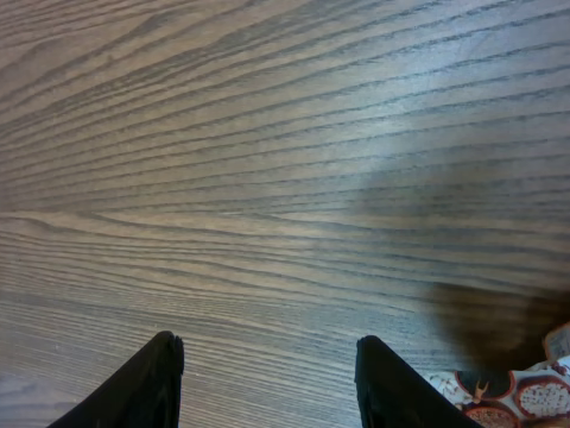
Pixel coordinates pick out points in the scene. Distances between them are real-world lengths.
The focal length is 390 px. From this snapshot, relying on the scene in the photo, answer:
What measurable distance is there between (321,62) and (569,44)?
4.13 inches

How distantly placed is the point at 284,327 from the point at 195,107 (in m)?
0.143

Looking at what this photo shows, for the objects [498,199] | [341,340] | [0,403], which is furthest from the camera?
[0,403]

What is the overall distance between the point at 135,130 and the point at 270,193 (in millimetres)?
100

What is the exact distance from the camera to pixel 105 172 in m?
0.263

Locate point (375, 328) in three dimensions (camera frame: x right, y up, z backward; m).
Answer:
(0.050, -0.064, -0.215)

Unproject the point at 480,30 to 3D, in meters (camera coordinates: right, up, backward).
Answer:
(0.085, 0.080, -0.167)

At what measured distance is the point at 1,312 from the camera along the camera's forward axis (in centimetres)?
34.4

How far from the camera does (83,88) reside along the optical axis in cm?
25.4

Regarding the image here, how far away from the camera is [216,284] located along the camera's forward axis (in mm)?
248

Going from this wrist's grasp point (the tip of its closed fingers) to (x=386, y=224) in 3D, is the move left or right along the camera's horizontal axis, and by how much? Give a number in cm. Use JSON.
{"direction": "right", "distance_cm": 5.4}

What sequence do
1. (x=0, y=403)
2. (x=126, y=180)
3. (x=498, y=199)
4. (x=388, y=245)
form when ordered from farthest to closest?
(x=0, y=403), (x=126, y=180), (x=388, y=245), (x=498, y=199)

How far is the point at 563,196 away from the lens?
0.556 ft

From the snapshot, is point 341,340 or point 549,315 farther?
point 341,340

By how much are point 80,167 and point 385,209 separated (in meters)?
0.212

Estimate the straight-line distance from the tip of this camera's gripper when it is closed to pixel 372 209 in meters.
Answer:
0.122

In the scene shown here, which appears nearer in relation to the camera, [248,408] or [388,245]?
[388,245]

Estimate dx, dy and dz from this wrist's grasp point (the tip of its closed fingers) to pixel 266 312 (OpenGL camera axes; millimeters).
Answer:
(-10, -26, -144)

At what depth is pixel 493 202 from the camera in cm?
18.0

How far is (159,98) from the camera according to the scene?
0.767 ft

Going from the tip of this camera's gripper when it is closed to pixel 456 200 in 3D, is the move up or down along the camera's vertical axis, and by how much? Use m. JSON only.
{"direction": "up", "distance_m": 0.041}

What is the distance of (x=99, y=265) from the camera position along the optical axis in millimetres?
284

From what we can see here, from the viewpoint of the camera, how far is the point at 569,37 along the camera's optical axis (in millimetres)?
157

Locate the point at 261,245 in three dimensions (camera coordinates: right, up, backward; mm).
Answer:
(-14, -19, -230)

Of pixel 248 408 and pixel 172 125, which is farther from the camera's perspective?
pixel 248 408

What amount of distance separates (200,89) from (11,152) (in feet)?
0.590

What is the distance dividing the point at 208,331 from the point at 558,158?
0.219 meters
